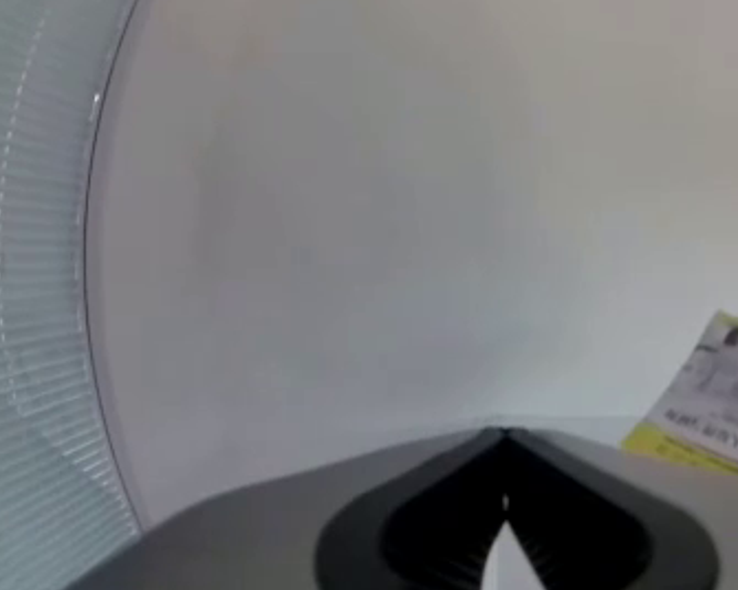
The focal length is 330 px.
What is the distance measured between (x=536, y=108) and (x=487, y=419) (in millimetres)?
649

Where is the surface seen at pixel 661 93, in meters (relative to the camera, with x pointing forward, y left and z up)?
(0.441, -0.577, 0.442)

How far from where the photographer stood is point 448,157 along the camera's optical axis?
611 mm

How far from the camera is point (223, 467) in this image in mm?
760

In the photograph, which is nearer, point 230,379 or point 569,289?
point 569,289

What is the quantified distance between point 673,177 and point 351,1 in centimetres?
83.0

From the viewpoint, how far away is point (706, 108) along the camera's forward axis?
0.396 m

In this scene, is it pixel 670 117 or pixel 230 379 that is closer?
pixel 670 117

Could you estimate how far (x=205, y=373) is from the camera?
779 millimetres

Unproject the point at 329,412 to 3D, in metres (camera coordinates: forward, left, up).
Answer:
(0.697, 0.088, -0.240)

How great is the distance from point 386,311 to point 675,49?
87.6cm

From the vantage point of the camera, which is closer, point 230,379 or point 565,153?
point 565,153

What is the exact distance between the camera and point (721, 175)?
40.3 centimetres

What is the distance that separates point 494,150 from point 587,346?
442 millimetres

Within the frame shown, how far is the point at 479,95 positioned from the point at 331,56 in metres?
0.339

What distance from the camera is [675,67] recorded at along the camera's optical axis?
0.416 meters

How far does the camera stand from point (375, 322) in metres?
0.678

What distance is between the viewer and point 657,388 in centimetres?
50.4

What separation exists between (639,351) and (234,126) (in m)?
1.002

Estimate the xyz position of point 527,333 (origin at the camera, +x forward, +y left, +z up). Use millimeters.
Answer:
(594, -302, -80)

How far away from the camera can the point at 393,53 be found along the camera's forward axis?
2.040ft
